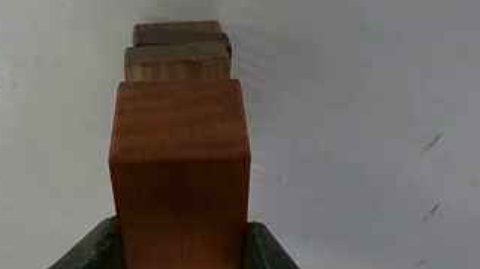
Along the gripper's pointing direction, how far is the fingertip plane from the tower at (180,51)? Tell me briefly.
The approach depth from the fingertips to the tower at (180,51) is about 5.0 cm.
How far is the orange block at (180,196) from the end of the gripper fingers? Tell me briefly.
The orange block at (180,196) is located 2.2 cm from the end effector's fingertips.
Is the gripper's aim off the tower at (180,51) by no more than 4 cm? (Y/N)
Y.
